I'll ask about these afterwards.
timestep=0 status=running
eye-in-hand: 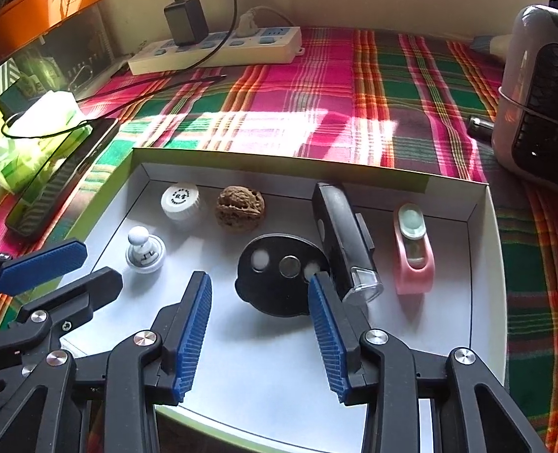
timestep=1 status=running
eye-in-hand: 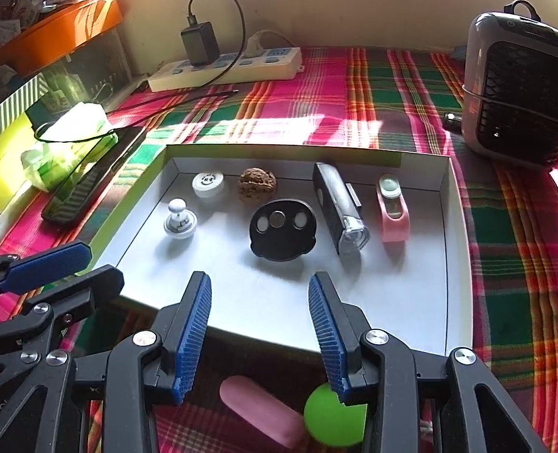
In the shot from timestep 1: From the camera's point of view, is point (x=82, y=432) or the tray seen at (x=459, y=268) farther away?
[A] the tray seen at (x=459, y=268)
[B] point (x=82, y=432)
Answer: A
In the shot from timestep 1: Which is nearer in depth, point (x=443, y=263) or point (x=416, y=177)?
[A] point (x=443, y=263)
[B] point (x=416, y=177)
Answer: A
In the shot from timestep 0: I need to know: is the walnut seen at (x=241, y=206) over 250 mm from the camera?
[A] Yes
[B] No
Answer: B
